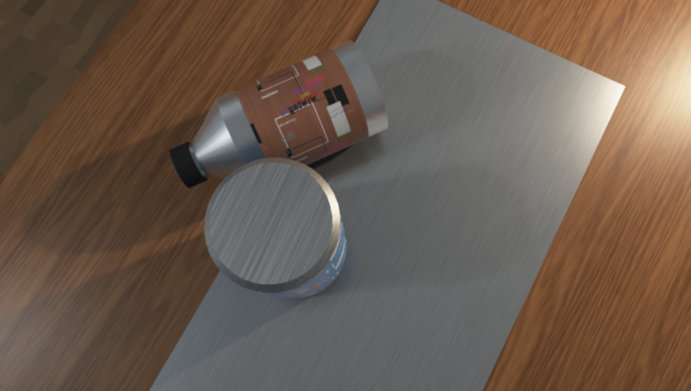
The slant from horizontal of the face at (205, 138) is 38 degrees.
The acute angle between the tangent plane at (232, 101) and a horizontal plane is 30 degrees.
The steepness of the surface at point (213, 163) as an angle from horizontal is 51 degrees.
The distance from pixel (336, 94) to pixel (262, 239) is 11.6 cm.
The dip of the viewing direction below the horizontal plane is 77 degrees.
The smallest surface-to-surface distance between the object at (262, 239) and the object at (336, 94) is 0.9 cm.
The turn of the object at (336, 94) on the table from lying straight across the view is 25 degrees.
